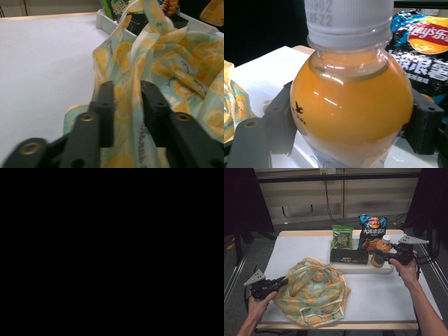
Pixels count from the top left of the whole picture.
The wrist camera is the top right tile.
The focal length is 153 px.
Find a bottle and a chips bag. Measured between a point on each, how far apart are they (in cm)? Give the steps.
Bottle: at (351, 97), depth: about 6.0 cm
Chips bag: at (435, 66), depth: about 19.0 cm
Gap in the image plane: about 12.6 cm
Depth gap = 19.0 - 6.0 = 13.0 cm
Straight-line distance = sqrt(gap in the image plane^2 + depth gap^2) = sqrt(12.6^2 + 13.0^2) = 18.1 cm
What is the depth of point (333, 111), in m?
0.060
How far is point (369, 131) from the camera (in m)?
0.060
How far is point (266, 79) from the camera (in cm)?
45.0
